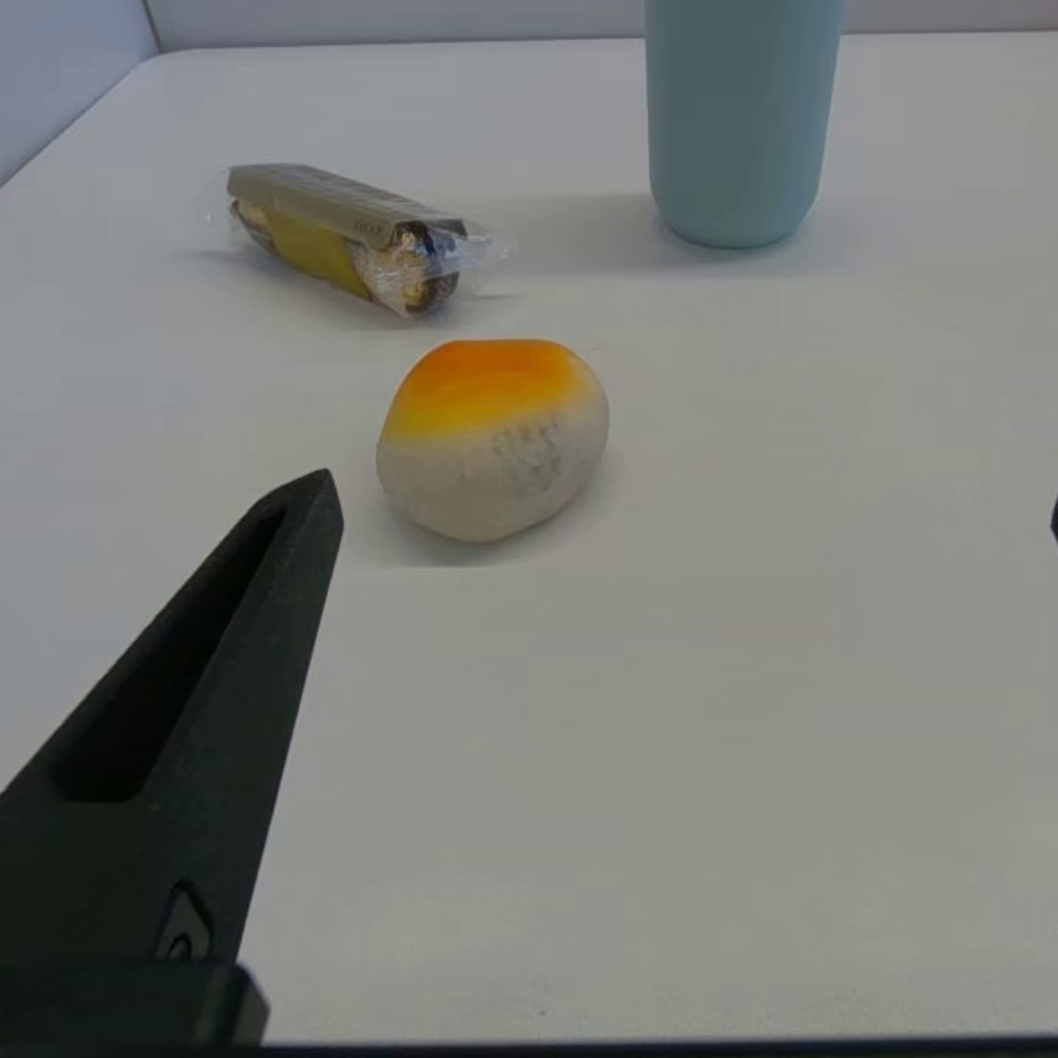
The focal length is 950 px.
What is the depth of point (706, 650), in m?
0.229
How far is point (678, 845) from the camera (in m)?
0.191
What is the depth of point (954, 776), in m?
0.201
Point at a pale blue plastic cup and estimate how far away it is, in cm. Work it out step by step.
Pixel: (738, 53)
Edges: (648, 124), (826, 124)
Span in pixels = 826 - 648 = 178 px
True span ≈ 6.6 cm
Depth = focal length × true span / span in pixels = 950 × 6.6 / 178 = 35.2 cm
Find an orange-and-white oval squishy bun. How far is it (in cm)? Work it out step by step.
Pixel: (497, 423)
Edges: (379, 440), (606, 440)
Span in pixels = 606 - 379 = 227 px
True span ≈ 6.0 cm
Depth = focal length × true span / span in pixels = 950 × 6.0 / 227 = 25.1 cm
